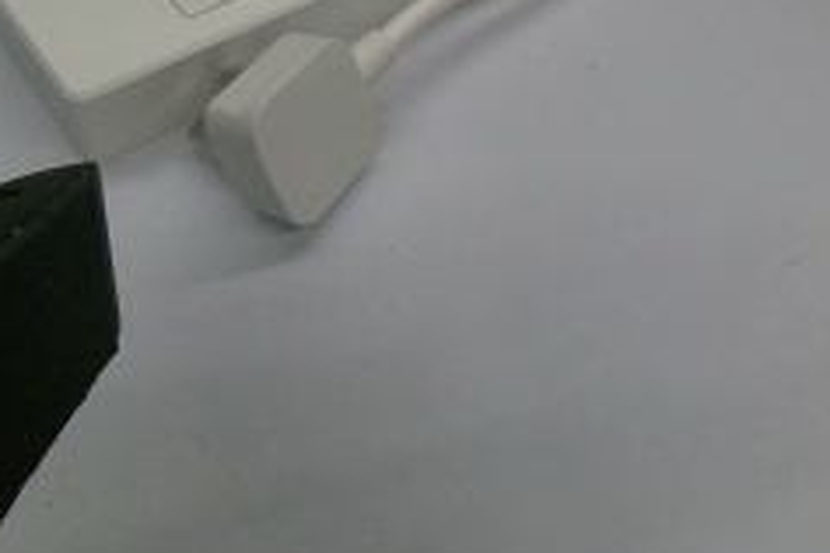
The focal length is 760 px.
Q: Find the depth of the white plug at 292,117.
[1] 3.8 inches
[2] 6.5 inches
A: 2
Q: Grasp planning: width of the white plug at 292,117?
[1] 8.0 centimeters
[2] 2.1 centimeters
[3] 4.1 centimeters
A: 3
